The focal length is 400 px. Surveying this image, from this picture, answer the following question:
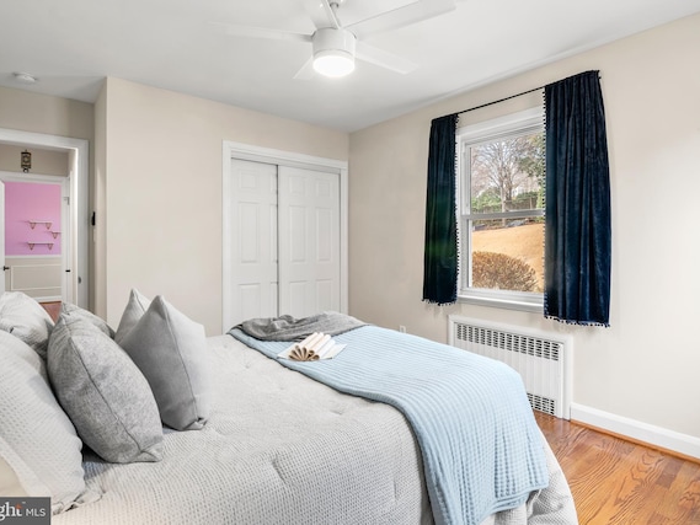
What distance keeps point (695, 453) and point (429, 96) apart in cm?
310

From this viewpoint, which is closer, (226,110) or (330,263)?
(226,110)

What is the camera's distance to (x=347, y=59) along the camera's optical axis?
2.09 m

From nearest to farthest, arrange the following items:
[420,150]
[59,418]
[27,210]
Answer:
[59,418], [420,150], [27,210]

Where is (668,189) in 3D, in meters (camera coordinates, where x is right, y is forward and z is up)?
(1.88, 2.30, 0.43)

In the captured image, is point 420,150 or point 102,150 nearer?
point 102,150

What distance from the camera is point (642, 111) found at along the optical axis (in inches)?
94.5

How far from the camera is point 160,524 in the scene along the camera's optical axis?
876 mm

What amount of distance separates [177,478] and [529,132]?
3144 mm

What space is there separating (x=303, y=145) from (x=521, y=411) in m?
3.41

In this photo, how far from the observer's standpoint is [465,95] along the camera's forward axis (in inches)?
133

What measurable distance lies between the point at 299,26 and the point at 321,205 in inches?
88.4

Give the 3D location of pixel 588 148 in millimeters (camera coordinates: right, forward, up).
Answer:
(1548, 2538, 742)

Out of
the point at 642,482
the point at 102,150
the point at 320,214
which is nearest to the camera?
the point at 642,482

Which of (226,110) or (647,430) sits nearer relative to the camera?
(647,430)

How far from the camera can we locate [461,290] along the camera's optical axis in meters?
3.51

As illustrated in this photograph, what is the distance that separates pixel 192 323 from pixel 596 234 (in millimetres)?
2410

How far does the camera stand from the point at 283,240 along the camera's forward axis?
4.21 m

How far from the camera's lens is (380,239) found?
424cm

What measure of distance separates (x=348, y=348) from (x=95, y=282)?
2.64m

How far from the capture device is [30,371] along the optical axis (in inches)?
40.0

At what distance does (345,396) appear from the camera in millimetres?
1498

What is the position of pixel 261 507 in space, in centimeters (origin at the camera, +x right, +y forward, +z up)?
(-22, 97, -60)
